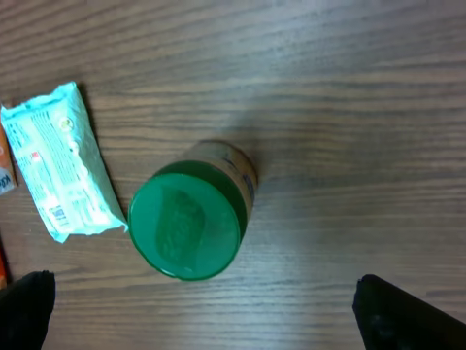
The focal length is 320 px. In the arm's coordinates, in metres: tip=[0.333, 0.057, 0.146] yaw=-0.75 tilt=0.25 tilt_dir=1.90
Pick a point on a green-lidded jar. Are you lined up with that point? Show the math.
Green-lidded jar: at (190, 208)
Going straight down, the gripper lands at: (240, 192)
Error right in the picture ~ -0.025 m
Error up in the picture ~ -0.007 m
Picture right, in the arm's axes = (cos(yaw), sin(yaw)) = (cos(-0.75), sin(-0.75)) = (0.732, -0.682)
Picture up, in the arm's axes = (-sin(yaw), cos(yaw)) = (0.682, 0.732)
Move = error right * picture right + error up * picture up = -0.025 * (0.732, -0.682) + (-0.007) * (0.682, 0.732) = (-0.023, 0.012) m
New position = tip + move = (0.333, 0.057) + (-0.023, 0.012) = (0.310, 0.069) m
Length of the move = sqrt((-0.023)**2 + 0.012**2) = 0.026 m
Lined up (within 0.02 m)? 0.026 >= 0.02, so no
